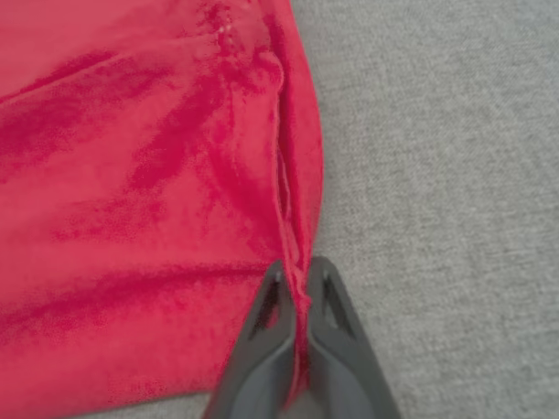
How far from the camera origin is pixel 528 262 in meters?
0.101

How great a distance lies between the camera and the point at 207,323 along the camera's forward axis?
10.0 centimetres

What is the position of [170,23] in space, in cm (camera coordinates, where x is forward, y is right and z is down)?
(17.3, -4.1, -7.0)

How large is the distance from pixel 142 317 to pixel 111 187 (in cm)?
4.2

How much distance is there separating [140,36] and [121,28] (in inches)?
0.45

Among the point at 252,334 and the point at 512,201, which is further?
the point at 512,201

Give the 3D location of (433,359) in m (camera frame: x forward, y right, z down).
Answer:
(0.091, 0.032, 0.031)

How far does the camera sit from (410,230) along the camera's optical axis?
0.361 ft

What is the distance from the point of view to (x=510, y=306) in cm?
9.5

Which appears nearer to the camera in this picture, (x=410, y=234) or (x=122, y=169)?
(x=410, y=234)

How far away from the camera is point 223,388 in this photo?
69mm

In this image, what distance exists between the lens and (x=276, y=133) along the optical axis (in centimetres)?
12.3

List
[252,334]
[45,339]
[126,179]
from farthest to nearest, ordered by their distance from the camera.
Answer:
[126,179]
[45,339]
[252,334]

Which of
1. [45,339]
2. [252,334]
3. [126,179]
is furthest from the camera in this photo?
[126,179]

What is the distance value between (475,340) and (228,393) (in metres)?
0.054

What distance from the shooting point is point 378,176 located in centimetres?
12.1

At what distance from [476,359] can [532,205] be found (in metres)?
0.044

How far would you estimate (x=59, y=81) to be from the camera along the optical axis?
14.3cm

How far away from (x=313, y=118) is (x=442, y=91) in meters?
0.043

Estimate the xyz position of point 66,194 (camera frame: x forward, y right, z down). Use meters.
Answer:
(0.127, -0.059, -0.004)

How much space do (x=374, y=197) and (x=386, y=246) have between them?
0.015 meters

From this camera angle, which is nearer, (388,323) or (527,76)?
(388,323)

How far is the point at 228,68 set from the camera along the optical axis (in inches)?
5.48
